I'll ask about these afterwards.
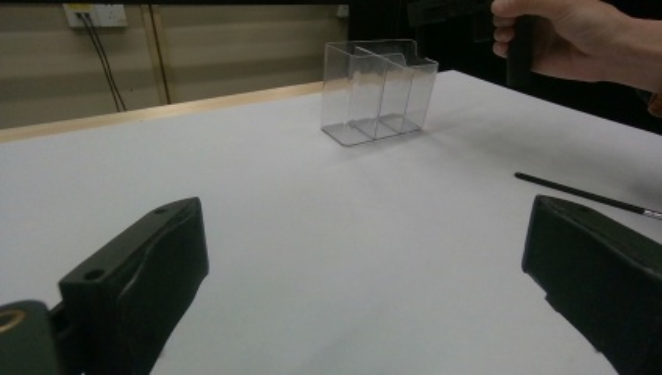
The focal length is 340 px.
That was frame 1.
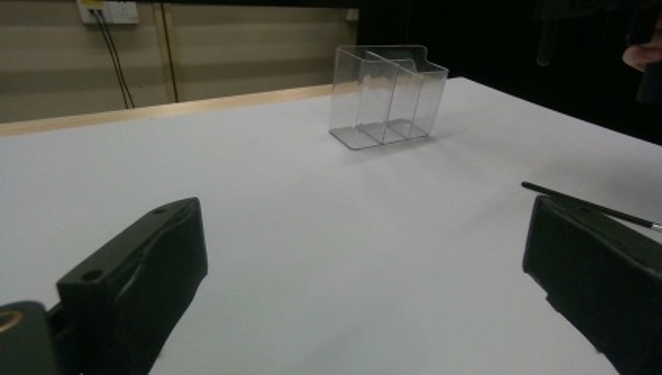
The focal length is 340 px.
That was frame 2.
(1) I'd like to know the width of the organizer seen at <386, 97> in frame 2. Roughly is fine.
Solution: 5 inches.
